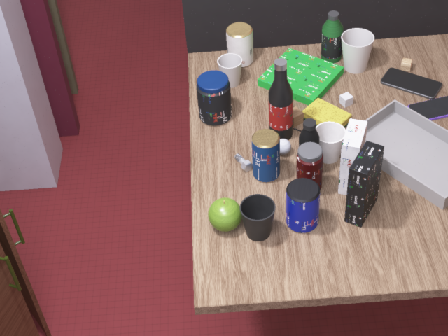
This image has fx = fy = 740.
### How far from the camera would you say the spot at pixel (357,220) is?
1.67 m.

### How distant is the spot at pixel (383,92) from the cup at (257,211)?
0.57 m.

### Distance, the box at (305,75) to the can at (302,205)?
0.55 m.

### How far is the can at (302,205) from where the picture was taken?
1.60 m.

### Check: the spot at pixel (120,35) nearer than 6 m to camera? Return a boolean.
True

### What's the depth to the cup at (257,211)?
1.68 m.

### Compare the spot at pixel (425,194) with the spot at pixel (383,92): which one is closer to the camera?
The spot at pixel (425,194).

